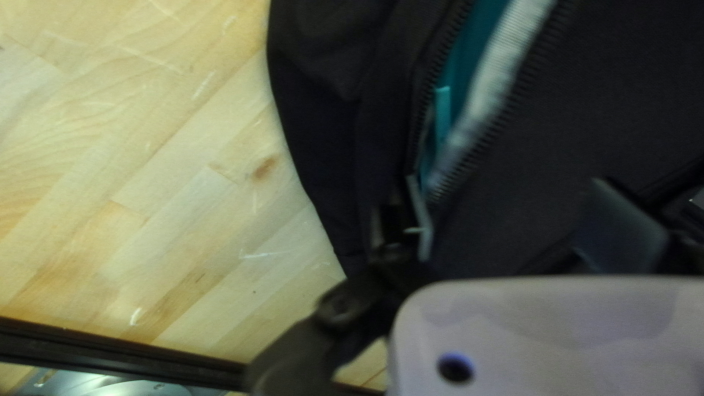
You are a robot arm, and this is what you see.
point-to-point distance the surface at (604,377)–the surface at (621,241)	85mm
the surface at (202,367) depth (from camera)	369mm
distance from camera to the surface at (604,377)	62mm
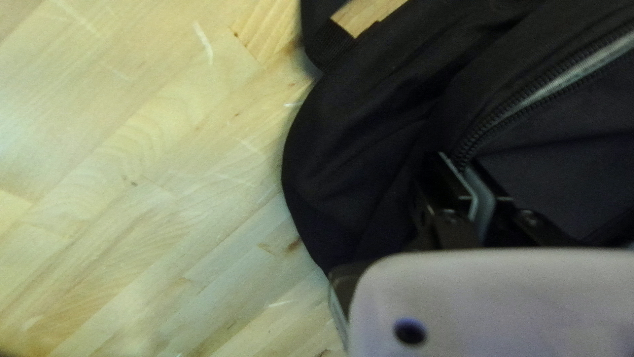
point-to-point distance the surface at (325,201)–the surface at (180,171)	91mm
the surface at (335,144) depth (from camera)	194mm
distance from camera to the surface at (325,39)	190mm
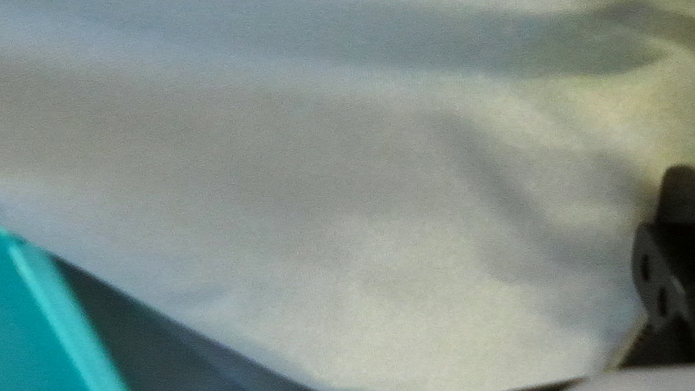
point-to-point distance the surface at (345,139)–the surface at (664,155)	74mm
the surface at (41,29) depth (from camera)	146mm
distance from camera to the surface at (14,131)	145mm
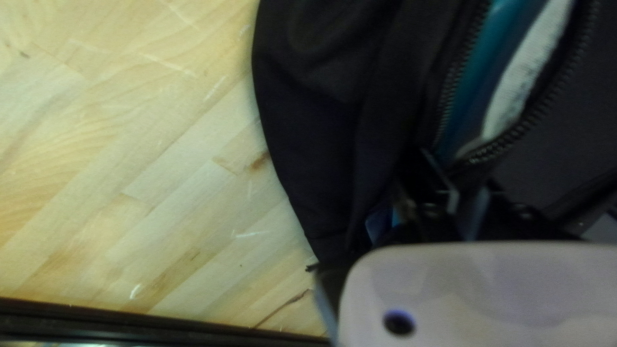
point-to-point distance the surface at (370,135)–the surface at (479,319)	104mm
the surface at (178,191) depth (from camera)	238mm
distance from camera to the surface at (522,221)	110mm
